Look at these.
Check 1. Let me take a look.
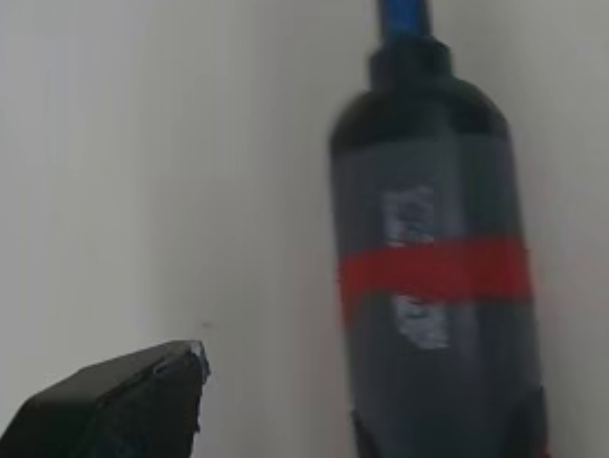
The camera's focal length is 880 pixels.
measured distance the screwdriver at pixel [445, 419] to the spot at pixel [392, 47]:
6.7 cm.
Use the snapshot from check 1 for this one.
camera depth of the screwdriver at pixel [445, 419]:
13.8 cm.
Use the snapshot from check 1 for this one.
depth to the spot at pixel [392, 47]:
16.1 cm.
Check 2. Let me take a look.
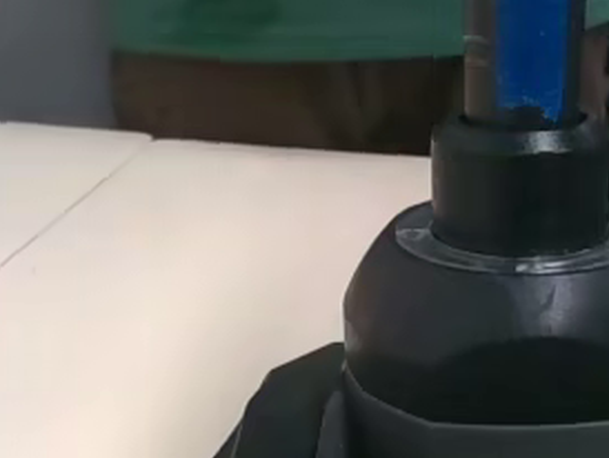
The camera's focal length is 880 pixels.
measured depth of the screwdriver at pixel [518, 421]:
6.8 cm.
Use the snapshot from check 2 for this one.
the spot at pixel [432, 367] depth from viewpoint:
7.1 cm.
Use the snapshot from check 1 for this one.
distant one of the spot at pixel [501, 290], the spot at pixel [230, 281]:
The spot at pixel [230, 281].
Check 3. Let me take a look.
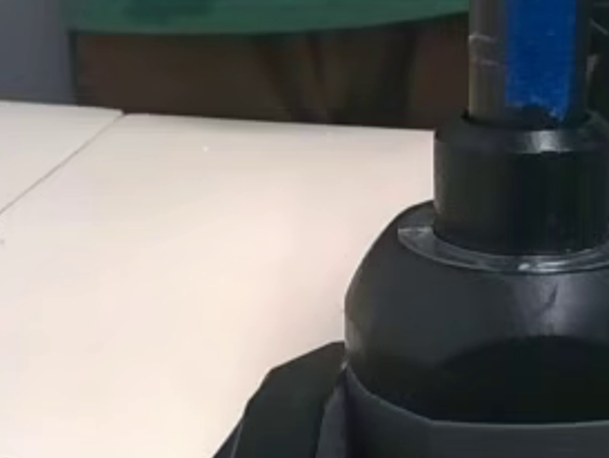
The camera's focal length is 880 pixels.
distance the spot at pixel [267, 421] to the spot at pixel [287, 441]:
0.4 cm.
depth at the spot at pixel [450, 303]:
7.1 cm.
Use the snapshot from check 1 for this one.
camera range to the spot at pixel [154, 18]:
20.2 cm.
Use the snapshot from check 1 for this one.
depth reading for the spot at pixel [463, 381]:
13.9 cm.
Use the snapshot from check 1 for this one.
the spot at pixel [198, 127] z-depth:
19.3 cm.
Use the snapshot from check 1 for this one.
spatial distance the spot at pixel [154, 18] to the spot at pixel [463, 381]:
11.1 cm.
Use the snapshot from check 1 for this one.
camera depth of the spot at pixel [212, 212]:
18.8 cm.
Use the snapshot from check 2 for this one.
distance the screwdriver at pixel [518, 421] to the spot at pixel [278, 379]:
2.5 cm.
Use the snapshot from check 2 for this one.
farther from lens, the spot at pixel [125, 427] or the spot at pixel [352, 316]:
The spot at pixel [125, 427].
